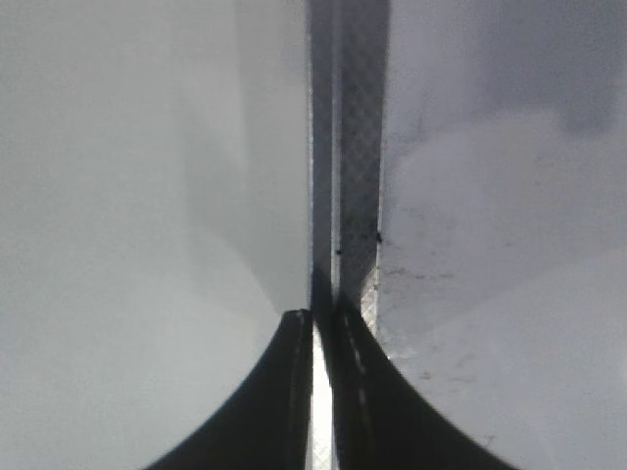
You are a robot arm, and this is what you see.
What's the z-distance of the surface at (x=213, y=29) from the camera? A rough figure will do. Tell me briefly.
Answer:
107 millimetres, roughly.
how far away is the surface at (x=612, y=429) from the camera in this shot
A rough figure will do. Answer in a sentence.
Answer:
The surface at (x=612, y=429) sits about 144 millimetres away.
The surface at (x=155, y=253) — depth? A rough figure will do. Tell me briefly.
Answer:
Depth: 125 millimetres.
I'd like the distance from the camera to the surface at (x=419, y=294). A rough figure will do. Tell me briefly.
Answer:
121 millimetres or so.
I'd like the distance from the camera to the surface at (x=84, y=420). A rough figure will do. Tell me briefly.
Answer:
144 millimetres.
Find the depth of the surface at (x=35, y=307). A rough figure will do. Tell me briefly.
Answer:
Around 130 millimetres.
The surface at (x=602, y=271) — depth? A rough figure will do. Answer in a sentence.
Answer:
That's 125 millimetres.
